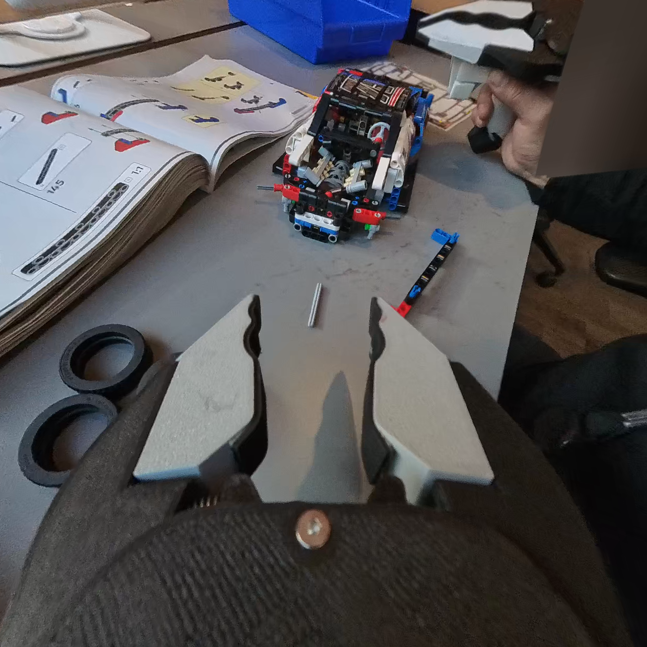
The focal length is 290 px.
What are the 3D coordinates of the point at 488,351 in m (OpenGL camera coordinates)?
(0.120, -0.020, -0.218)

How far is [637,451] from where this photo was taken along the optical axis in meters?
0.161

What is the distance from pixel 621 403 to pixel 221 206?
12.86 inches

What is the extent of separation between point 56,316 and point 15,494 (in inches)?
4.01

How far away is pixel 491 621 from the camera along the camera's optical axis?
1.60 inches

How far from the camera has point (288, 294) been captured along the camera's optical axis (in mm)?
220

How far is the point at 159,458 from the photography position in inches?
2.49

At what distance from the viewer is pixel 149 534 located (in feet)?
0.158

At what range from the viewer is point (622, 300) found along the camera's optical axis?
132.4 centimetres

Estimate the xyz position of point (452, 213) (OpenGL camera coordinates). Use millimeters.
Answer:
(132, 115, -308)

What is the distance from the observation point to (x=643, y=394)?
179 mm

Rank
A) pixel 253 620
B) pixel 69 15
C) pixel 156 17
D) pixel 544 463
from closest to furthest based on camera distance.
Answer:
pixel 253 620 → pixel 544 463 → pixel 69 15 → pixel 156 17

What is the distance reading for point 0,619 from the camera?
0.361ft

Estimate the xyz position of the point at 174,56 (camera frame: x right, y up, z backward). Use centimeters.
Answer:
(-22.3, 39.5, -42.8)

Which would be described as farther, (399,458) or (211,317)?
(211,317)

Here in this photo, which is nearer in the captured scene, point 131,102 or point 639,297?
point 131,102

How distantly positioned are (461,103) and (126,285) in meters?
0.556

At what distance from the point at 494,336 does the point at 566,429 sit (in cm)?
7.3

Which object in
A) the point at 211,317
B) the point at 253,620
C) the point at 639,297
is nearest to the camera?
the point at 253,620

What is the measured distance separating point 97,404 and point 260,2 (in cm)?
68.8

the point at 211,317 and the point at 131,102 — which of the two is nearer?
the point at 211,317

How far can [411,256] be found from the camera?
26.2 cm

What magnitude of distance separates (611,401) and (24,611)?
0.269 metres
